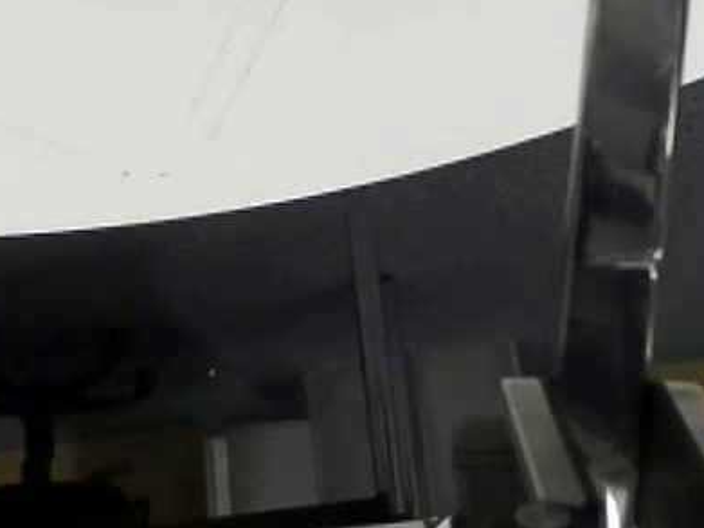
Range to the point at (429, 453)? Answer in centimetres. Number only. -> 329.4
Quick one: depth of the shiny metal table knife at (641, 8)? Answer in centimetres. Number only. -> 14.8
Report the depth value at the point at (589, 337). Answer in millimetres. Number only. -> 159
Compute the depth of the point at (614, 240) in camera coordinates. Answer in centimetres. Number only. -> 15.6
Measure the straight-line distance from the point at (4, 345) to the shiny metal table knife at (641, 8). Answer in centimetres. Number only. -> 296.4
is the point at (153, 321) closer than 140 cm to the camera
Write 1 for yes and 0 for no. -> 0
